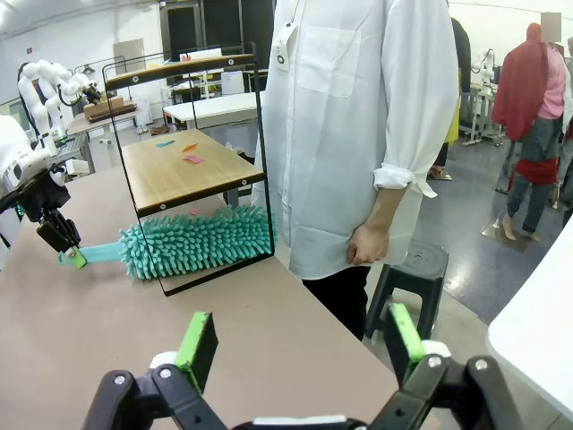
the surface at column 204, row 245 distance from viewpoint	21.7 in
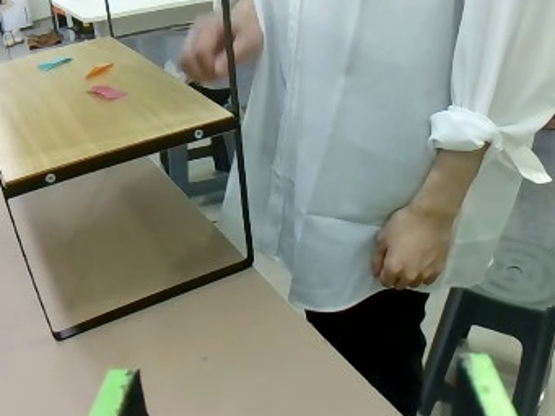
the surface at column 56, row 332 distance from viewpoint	19.9 in
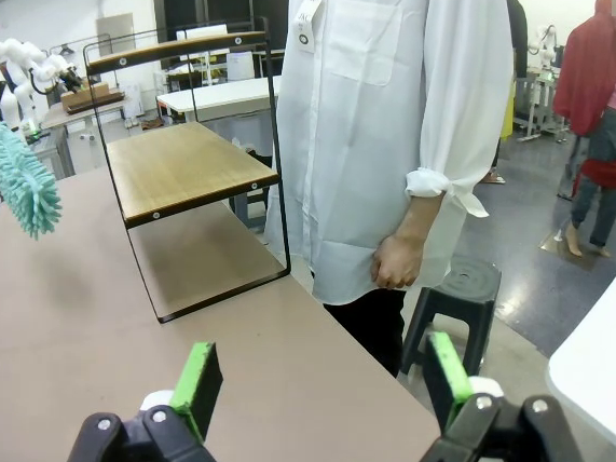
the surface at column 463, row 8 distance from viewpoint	18.5 in
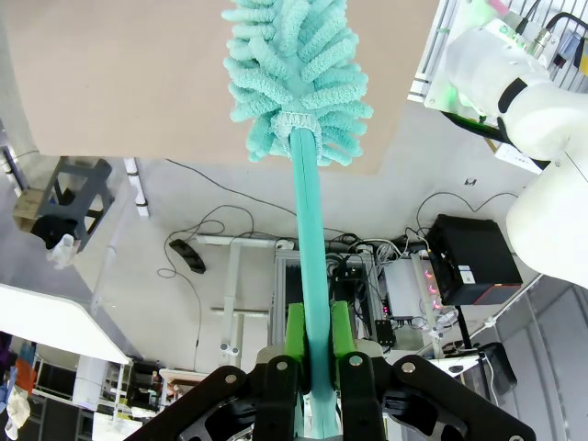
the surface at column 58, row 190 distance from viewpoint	61.4 in
